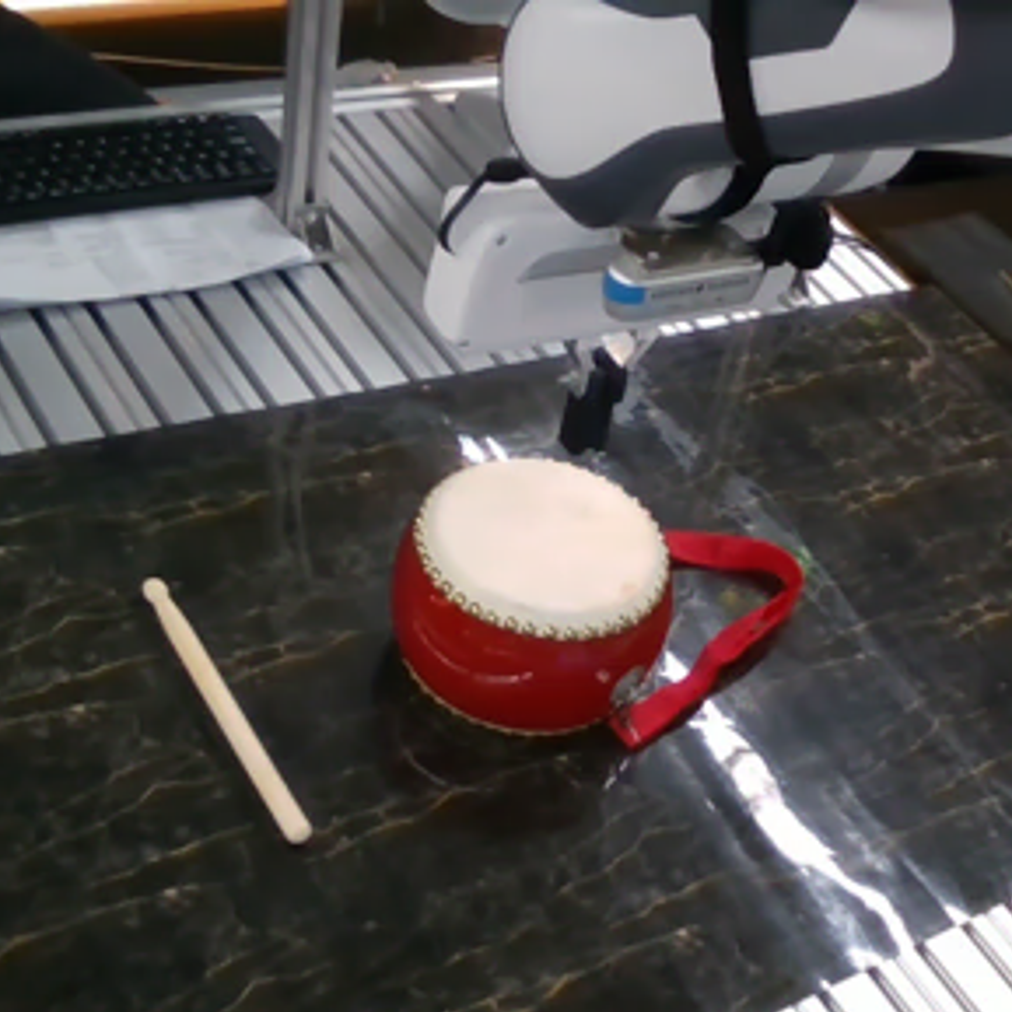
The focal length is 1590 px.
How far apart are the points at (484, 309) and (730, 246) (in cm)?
14.0
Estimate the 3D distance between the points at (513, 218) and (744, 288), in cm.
15.4
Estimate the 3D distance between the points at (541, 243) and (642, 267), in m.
0.07
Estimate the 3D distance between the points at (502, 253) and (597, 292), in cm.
6.4
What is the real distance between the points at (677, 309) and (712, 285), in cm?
2.2
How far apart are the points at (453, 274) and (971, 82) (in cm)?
33.9
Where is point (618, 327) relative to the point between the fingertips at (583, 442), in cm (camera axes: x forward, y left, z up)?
-7.6, -2.4, 4.9
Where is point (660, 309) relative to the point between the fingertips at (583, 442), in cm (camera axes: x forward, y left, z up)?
-6.9, -4.5, 6.0
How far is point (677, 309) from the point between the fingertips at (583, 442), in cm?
10.2
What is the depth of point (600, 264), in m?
0.77
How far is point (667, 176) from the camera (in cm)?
56.7
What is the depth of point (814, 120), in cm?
50.5
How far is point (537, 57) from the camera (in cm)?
57.5
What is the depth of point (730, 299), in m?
0.83
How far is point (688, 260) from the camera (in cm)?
79.9
